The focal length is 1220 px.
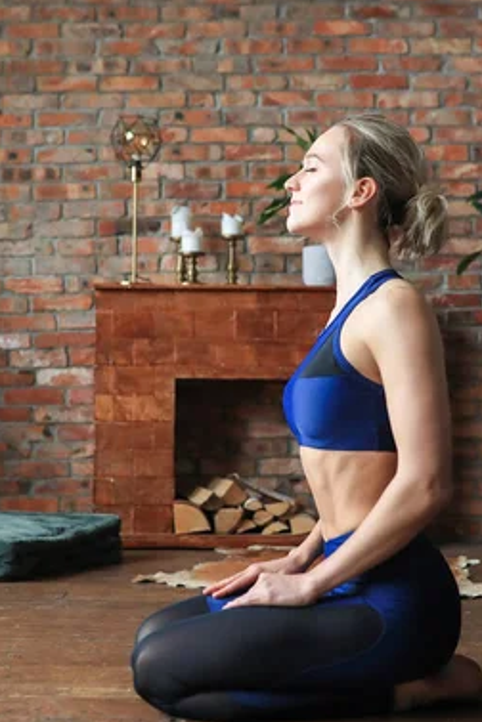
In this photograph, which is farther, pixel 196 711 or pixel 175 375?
pixel 175 375

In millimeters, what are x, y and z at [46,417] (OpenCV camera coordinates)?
(-827, 241, 5197)

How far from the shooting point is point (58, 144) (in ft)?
17.2

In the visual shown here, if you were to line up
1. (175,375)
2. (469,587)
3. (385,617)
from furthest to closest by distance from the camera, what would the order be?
(175,375) > (469,587) > (385,617)

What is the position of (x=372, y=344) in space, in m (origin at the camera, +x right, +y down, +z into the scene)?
(0.22, -0.03, 2.04)

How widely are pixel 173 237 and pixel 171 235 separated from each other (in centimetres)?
8

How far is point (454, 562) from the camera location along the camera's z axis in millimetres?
4365

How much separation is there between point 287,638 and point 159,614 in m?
0.37

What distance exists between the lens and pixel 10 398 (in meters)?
5.20

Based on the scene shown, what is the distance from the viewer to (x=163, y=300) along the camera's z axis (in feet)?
15.9

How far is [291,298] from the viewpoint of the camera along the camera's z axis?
4.85 meters

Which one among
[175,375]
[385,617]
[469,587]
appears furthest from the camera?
[175,375]

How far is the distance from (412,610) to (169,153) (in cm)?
352

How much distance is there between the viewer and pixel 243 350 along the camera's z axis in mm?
4836

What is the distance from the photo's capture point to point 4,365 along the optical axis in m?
5.21

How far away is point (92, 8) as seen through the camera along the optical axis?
5247 millimetres

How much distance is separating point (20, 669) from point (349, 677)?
32.9 inches

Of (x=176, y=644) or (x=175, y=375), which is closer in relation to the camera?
(x=176, y=644)

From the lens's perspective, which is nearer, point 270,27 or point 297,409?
point 297,409

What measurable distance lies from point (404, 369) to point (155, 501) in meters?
2.94

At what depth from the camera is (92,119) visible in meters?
5.24

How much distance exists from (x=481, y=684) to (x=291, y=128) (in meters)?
3.41

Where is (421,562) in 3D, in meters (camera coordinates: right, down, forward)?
(0.31, 0.34, 2.06)
